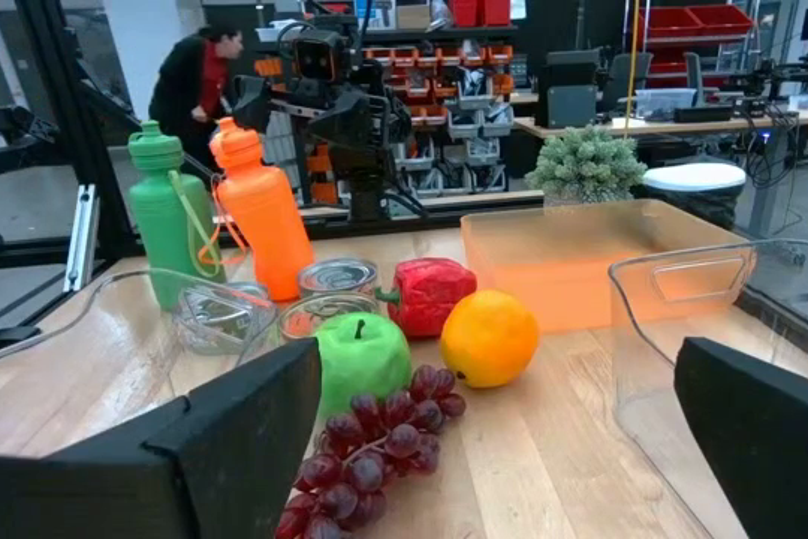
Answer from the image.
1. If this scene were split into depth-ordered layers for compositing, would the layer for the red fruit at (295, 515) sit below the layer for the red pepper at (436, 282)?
No.
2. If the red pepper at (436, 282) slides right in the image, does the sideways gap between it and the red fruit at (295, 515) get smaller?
No.
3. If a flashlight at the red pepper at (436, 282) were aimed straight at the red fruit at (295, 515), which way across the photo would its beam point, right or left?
Left.
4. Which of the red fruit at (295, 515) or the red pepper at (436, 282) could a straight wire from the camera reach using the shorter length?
The red fruit.
